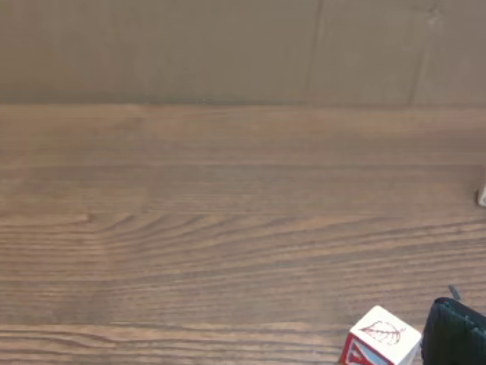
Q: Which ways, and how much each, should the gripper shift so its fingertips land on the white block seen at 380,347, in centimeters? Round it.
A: Right 11 centimetres; down 13 centimetres; forward 11 centimetres
